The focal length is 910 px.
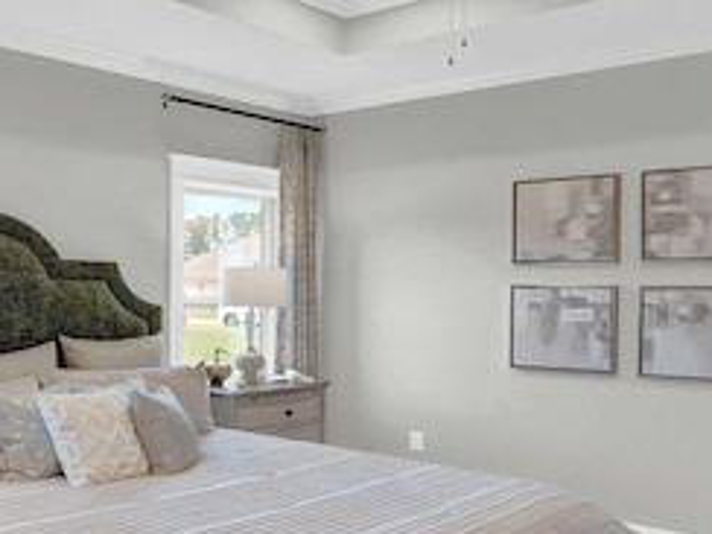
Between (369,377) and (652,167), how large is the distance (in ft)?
6.49

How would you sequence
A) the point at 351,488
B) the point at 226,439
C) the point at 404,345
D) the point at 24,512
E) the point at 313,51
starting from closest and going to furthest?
the point at 24,512, the point at 351,488, the point at 226,439, the point at 313,51, the point at 404,345

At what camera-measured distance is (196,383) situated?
4051 millimetres

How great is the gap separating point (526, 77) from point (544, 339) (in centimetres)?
142

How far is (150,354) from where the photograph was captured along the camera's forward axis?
4389 millimetres

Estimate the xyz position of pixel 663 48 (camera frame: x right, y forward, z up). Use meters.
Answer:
(1.43, 4.92, 1.06)

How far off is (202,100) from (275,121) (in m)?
0.57

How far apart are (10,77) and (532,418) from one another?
10.8 feet

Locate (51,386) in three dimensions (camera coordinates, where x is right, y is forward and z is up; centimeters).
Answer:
(-125, 360, -50)

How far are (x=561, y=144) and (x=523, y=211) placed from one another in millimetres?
397

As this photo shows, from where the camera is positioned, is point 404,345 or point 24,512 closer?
point 24,512

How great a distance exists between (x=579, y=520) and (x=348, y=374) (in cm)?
282

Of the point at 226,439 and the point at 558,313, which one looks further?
the point at 558,313

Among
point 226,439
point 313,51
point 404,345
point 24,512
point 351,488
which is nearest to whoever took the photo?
point 24,512

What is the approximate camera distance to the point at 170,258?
5046 millimetres

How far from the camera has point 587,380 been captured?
16.9 feet

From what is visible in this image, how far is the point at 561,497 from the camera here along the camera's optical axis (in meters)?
3.30

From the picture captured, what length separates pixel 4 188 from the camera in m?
4.10

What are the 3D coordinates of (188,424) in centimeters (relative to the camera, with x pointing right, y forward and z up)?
(-64, 343, -60)

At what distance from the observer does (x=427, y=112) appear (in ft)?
18.6

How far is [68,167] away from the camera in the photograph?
175 inches

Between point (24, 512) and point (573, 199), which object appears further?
point (573, 199)

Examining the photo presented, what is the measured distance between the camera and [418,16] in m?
4.63
